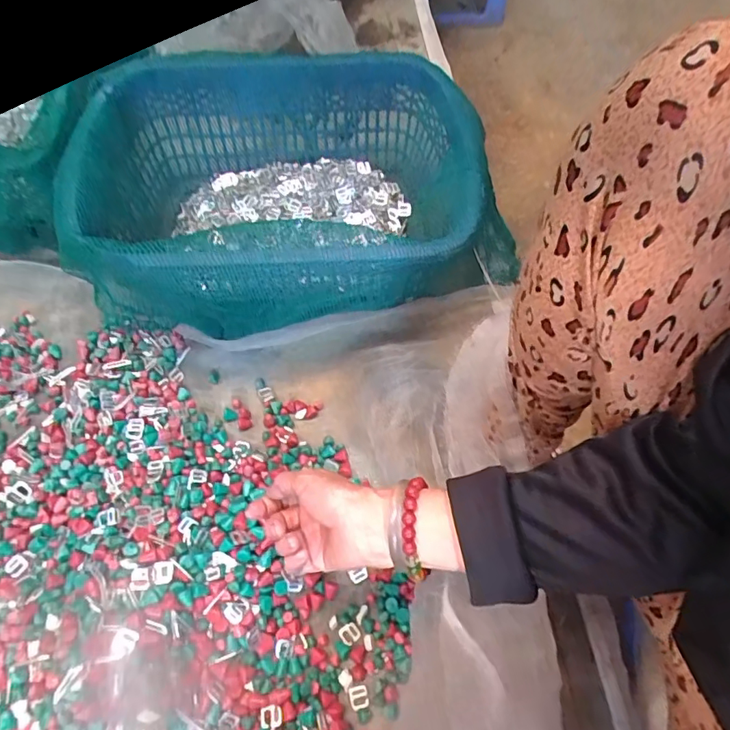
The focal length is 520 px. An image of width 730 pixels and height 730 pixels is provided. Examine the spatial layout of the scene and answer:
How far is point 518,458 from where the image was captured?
0.43m

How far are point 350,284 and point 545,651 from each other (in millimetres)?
387

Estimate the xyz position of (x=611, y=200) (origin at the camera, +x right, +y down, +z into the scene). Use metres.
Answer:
(0.118, -0.079, 0.251)

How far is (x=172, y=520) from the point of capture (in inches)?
21.18

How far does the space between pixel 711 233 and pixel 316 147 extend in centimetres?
69.3

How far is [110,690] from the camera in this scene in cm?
44.6

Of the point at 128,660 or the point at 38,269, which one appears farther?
the point at 38,269

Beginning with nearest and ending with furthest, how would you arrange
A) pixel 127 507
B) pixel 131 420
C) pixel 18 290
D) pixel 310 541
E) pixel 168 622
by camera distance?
pixel 310 541 → pixel 168 622 → pixel 127 507 → pixel 131 420 → pixel 18 290

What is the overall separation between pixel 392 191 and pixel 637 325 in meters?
0.55

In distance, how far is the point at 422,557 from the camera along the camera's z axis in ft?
1.20

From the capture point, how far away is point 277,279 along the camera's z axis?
546mm

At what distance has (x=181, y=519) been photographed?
0.54 meters

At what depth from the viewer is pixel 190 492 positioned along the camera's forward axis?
0.56 m

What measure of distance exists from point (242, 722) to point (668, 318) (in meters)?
0.48

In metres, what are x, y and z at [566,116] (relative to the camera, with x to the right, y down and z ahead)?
(0.467, -0.576, 1.211)

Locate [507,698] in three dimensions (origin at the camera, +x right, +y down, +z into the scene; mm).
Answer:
(99, 232, 364)

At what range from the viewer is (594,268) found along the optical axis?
276 millimetres

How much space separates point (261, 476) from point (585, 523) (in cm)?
36.1

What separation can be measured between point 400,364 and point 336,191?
1.046ft

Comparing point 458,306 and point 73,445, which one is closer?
point 73,445

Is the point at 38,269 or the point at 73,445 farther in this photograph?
the point at 38,269

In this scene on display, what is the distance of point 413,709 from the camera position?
1.590ft

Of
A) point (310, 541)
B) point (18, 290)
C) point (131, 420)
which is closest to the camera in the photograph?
point (310, 541)
